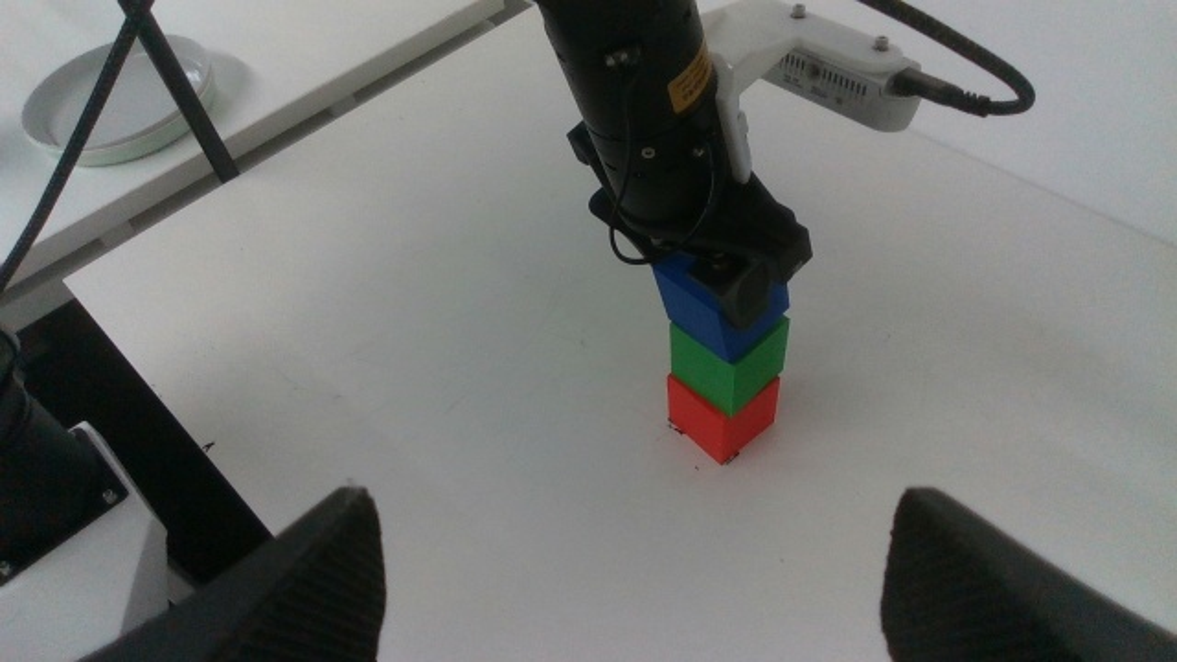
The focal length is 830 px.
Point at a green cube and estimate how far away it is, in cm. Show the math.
Position in the image: (729, 383)
Edges: (672, 371), (782, 364)
Span in pixels = √((782 − 672)² + (371 − 364)²) = 110 px
Real span ≈ 6.5 cm
Distance = focal length × real span ÷ span in pixels = 830 × 6.5 ÷ 110 = 49.0 cm
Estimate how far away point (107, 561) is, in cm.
48.5
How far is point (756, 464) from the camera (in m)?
0.529
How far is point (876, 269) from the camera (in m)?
0.619
